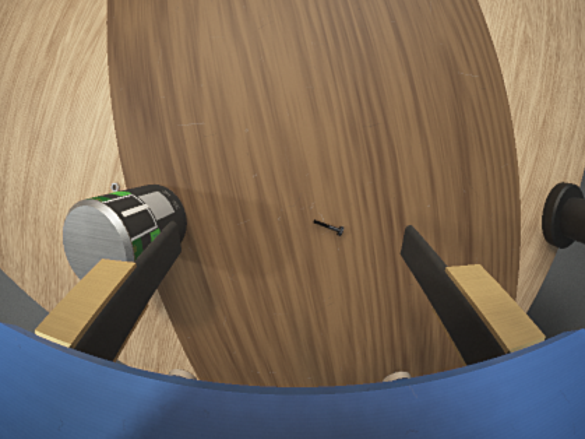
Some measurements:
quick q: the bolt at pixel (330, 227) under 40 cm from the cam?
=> yes
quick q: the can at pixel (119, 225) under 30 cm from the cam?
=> yes
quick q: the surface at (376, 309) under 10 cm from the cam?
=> no
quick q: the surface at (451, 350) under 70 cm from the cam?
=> yes
